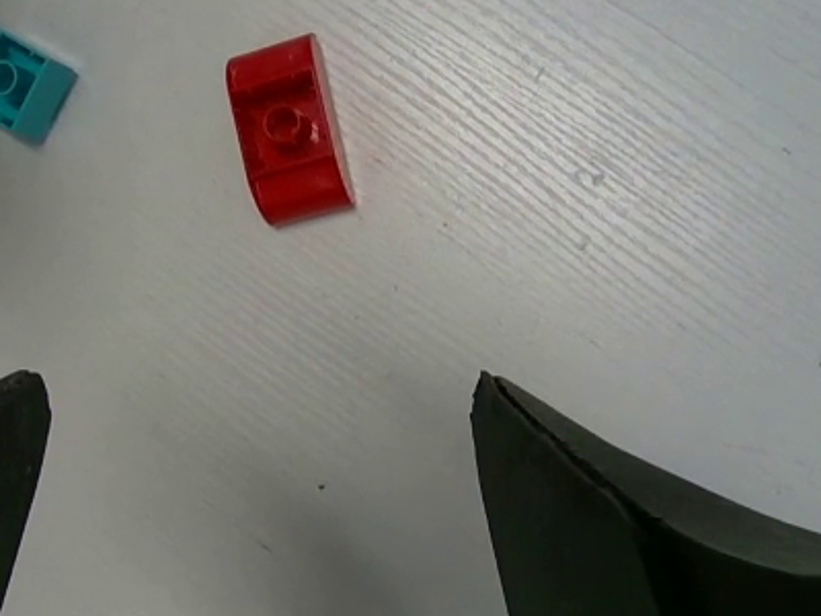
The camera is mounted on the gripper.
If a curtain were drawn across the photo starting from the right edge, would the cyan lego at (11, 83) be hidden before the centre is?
no
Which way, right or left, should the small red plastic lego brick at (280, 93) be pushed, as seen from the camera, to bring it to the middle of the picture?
right
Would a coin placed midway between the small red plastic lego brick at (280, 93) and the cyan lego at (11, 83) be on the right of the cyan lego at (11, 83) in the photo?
yes
